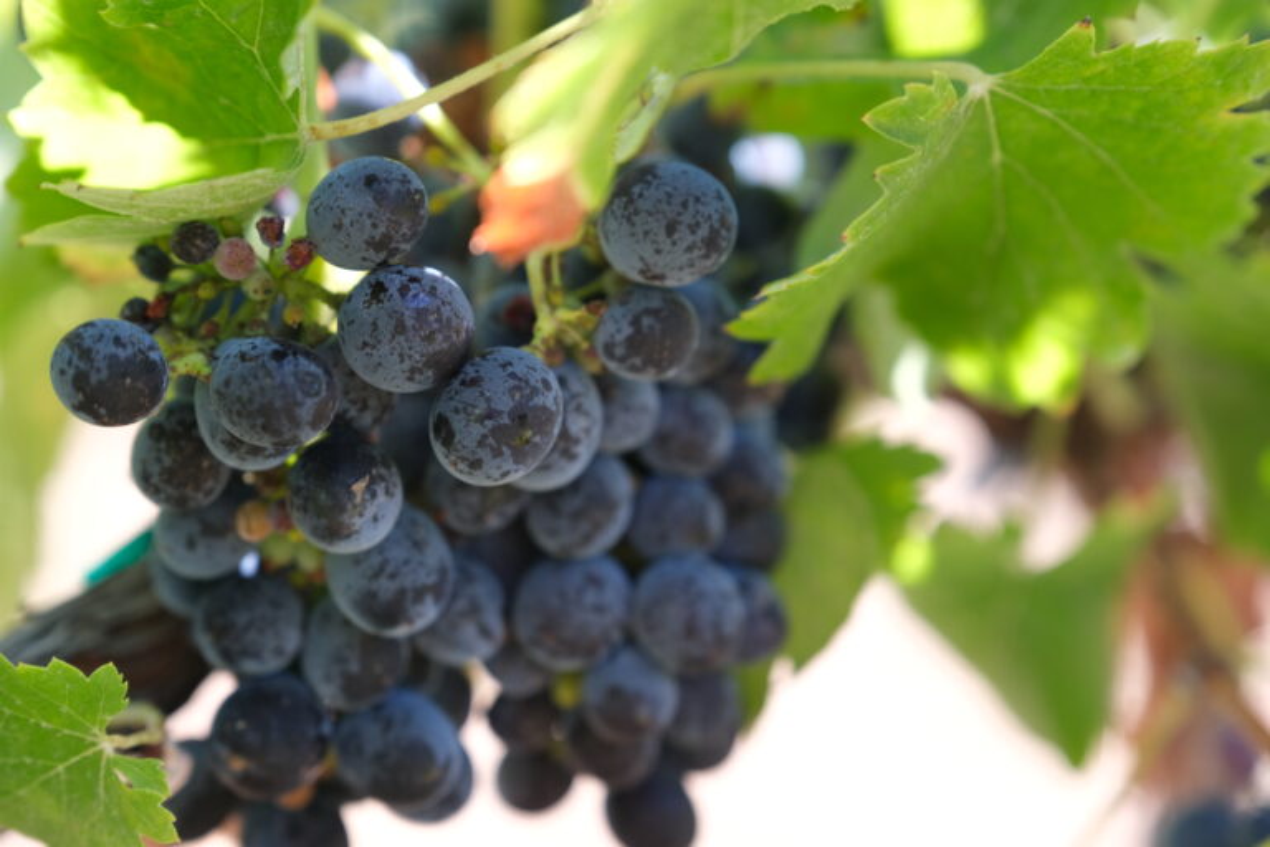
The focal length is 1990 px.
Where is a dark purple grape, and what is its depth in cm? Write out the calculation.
Location: (405, 328)
Edge pixels: (339, 336), (472, 320)
Size in the image = √((472 - 339)² + (336 - 320)²) = 134 px
True size ≈ 1.3 cm
Distance from the camera = focal length · true size / size in the image = 1990 · 1.3 / 134 = 19.3 cm
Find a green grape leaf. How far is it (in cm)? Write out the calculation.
Location: (1036, 621)
Edge pixels: (953, 528), (1108, 707)
Size in the image = √((1108 - 953)² + (707 - 528)²) = 237 px
True size ≈ 3.9 cm
Distance from the camera = focal length · true size / size in the image = 1990 · 3.9 / 237 = 32.7 cm
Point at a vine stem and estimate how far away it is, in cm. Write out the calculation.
Location: (830, 73)
Edge pixels: (678, 86), (989, 73)
Size in the image = √((989 - 678)² + (86 - 73)²) = 311 px
True size ≈ 3.5 cm
Distance from the camera = focal length · true size / size in the image = 1990 · 3.5 / 311 = 22.4 cm
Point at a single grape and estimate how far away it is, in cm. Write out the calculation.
Location: (667, 224)
Edge pixels: (599, 230), (736, 219)
Size in the image = √((736 - 599)² + (230 - 219)²) = 137 px
True size ≈ 1.4 cm
Distance from the camera = focal length · true size / size in the image = 1990 · 1.4 / 137 = 20.3 cm
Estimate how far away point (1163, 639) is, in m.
0.349
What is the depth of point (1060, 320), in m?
0.253
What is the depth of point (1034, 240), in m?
0.239
